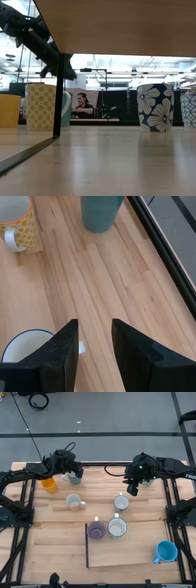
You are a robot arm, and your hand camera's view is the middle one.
**Question:** I want to touch the blue-rimmed mug located at (24, 348). How should I move, in my own frame, in centimetres? Don't use digits.
**Answer:** Left eight centimetres / down nine centimetres / forward ten centimetres.

